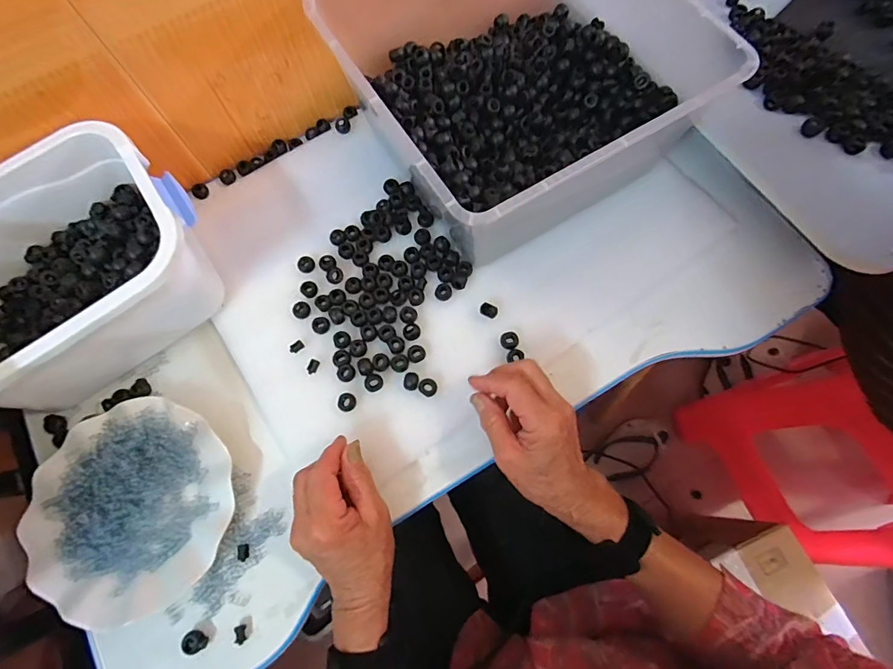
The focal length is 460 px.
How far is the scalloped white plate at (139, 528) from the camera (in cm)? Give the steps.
Edges: (126, 401), (126, 623)
True size ~ 20.1 cm
Apparent size = 623 - 401 = 222 px
Distance = focal length * true size / apparent size = 460 * 20.1 / 222 = 41.6 cm
